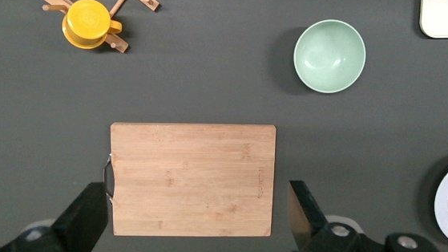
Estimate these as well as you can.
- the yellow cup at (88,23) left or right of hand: left
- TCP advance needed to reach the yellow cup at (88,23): 13.7 in
